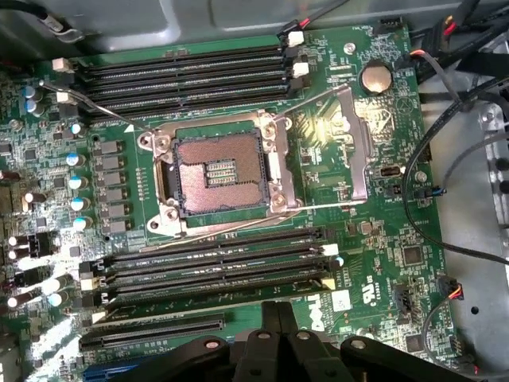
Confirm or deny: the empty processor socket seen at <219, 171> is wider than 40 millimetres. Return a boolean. true
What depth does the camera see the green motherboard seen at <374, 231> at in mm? 210 millimetres
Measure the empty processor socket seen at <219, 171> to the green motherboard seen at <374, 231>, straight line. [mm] 111 millimetres
